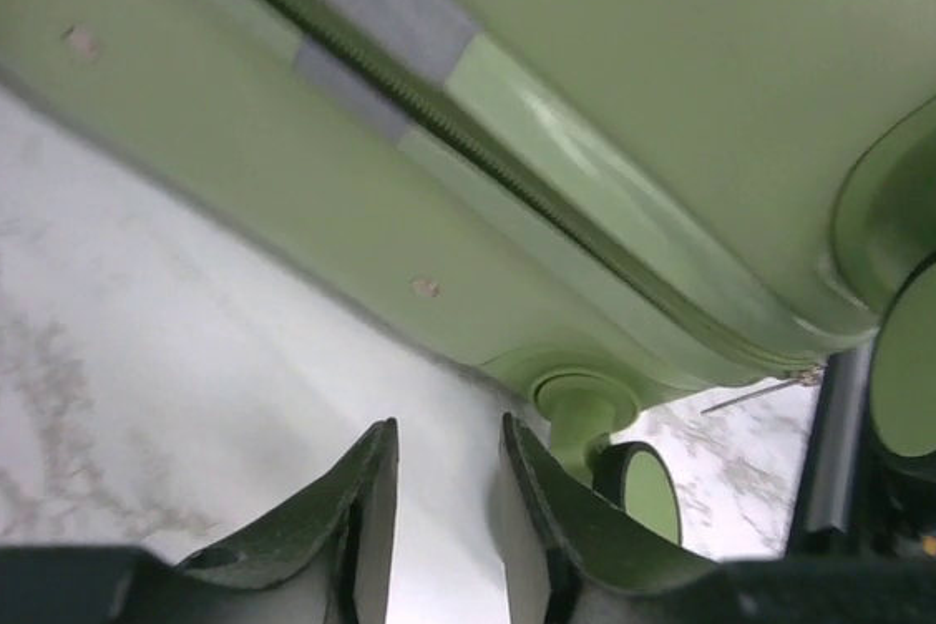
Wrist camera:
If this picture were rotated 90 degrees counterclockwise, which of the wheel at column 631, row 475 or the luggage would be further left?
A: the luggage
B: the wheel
A
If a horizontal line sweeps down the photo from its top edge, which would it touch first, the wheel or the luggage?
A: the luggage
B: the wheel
A
